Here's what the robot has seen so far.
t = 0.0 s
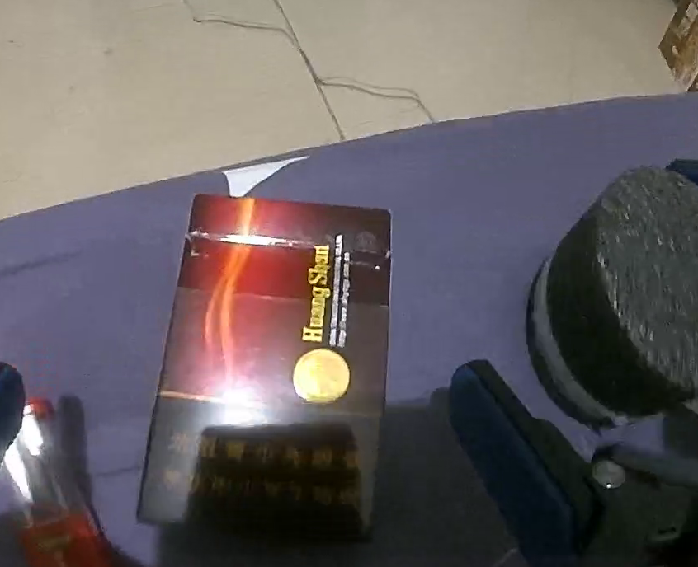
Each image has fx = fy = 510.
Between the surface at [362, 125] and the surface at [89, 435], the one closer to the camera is the surface at [89, 435].
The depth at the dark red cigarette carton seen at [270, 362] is 13 centimetres.
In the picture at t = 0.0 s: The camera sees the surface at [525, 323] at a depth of 15 centimetres.
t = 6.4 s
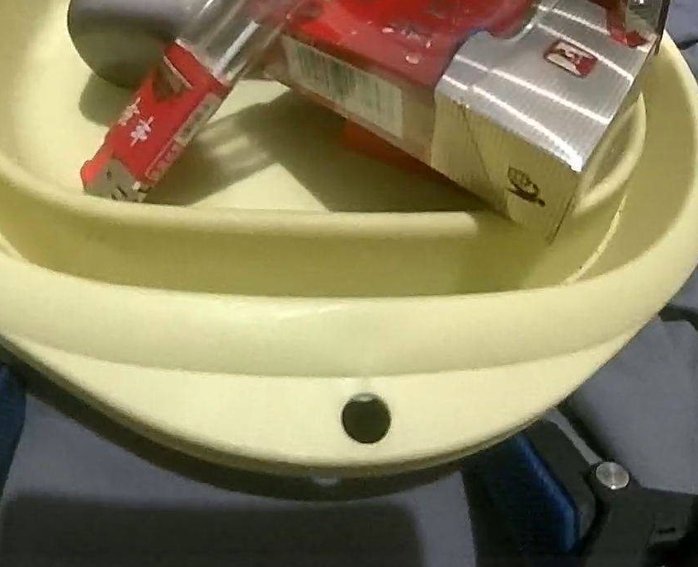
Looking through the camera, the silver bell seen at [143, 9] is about 11 centimetres away.
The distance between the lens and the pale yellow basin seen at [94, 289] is 8 centimetres.
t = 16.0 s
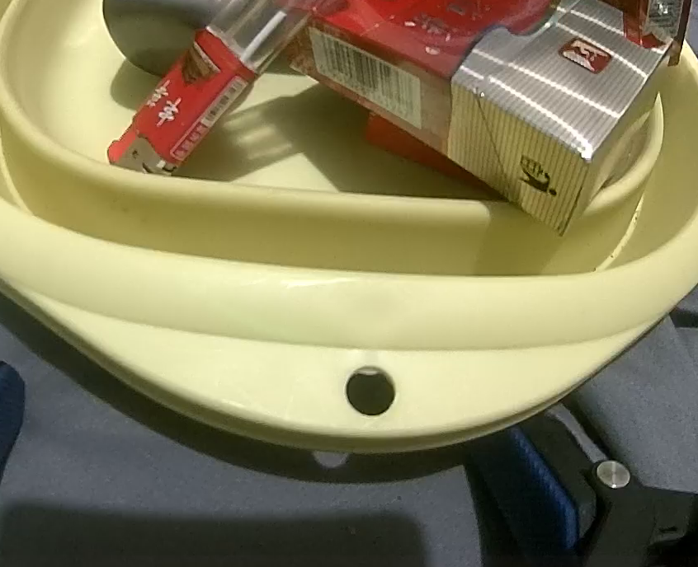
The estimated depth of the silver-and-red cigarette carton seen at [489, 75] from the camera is 10 centimetres.
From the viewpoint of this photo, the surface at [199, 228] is 10 centimetres away.
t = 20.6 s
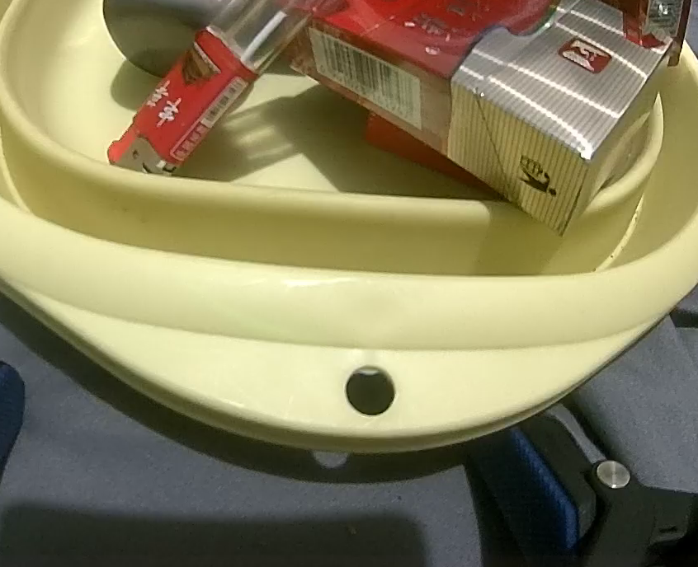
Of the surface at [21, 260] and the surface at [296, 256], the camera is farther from the surface at [296, 256].
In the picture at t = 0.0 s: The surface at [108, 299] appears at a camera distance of 13 centimetres.
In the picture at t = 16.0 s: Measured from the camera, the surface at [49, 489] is 9 centimetres away.
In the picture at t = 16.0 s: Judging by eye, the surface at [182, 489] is 10 centimetres from the camera.
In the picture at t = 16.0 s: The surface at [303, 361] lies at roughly 8 centimetres from the camera.
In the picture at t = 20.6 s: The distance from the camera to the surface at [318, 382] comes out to 8 centimetres.
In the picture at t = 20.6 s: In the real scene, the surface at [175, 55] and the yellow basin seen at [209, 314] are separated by 9 centimetres, point to point.
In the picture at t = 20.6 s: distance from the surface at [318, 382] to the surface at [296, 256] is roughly 4 centimetres
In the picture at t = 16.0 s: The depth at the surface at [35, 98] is 13 centimetres.
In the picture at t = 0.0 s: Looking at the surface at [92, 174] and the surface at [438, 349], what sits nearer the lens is the surface at [438, 349].
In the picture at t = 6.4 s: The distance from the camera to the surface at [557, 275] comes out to 12 centimetres.
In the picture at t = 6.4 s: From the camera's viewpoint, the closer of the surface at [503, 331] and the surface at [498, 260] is the surface at [503, 331].
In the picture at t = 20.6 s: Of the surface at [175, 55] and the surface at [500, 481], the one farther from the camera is the surface at [175, 55].
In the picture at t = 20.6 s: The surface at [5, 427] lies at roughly 9 centimetres from the camera.
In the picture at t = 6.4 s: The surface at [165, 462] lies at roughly 10 centimetres from the camera.
